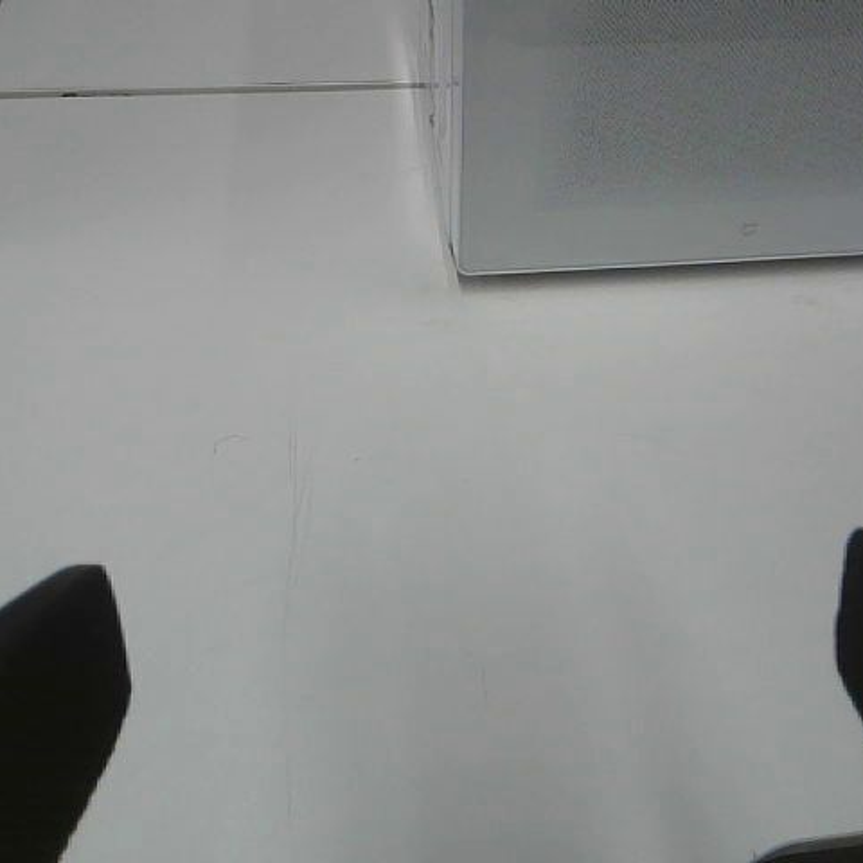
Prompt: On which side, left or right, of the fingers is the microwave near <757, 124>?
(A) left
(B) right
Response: (B) right

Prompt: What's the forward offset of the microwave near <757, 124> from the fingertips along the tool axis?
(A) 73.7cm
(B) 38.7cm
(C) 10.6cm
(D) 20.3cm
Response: (B) 38.7cm

